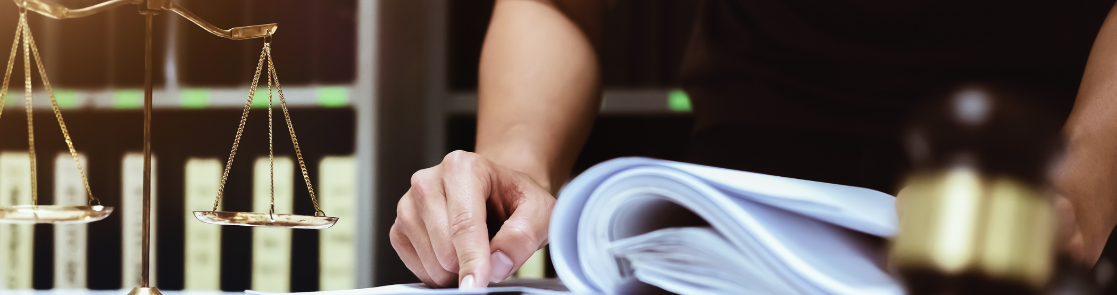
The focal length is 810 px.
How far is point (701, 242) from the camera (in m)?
0.452
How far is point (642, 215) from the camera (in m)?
0.504
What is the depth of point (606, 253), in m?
0.502
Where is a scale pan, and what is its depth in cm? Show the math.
Pixel: (265, 219)
Opposite edges: (194, 216), (336, 222)
Span in pixels = √((336 - 194)² + (222 - 216)²) = 142 px
Actual span ≈ 10.0 cm
Distance from the camera = focal length · actual span / span in pixels = 810 · 10.0 / 142 = 57.0 cm
